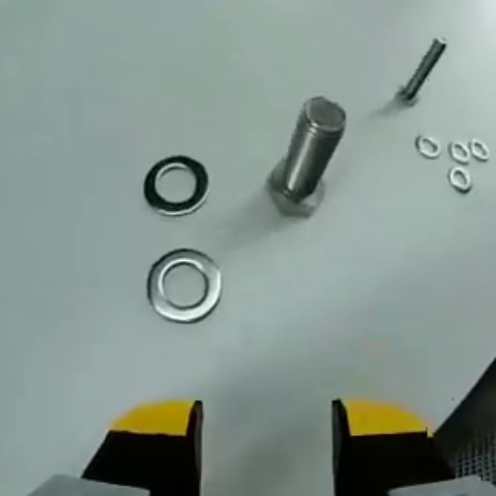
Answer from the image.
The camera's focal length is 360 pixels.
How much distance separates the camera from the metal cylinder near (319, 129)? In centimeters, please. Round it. 13 centimeters
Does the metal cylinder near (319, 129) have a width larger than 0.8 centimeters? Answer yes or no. Yes
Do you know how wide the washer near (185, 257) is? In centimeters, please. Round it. 4 centimeters
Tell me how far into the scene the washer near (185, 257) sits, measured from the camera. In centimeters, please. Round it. 17 centimeters
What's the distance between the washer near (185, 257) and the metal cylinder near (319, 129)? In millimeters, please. 90 millimeters
